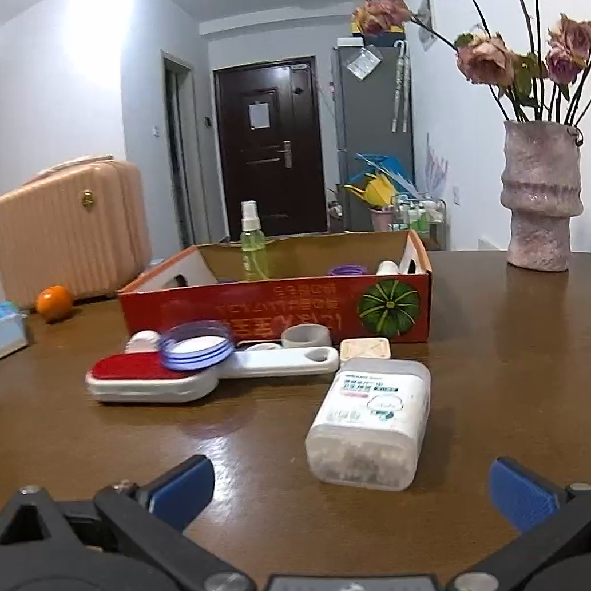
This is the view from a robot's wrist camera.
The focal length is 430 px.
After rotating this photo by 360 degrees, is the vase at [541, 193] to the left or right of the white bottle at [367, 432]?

right

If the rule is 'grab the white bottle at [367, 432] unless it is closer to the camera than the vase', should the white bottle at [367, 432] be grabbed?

no

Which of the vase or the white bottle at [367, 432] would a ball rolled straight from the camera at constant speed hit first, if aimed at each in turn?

the white bottle

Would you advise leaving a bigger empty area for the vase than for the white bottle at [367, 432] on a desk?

yes

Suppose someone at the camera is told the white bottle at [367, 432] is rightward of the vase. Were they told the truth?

no

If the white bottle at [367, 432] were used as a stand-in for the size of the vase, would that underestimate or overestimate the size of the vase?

underestimate

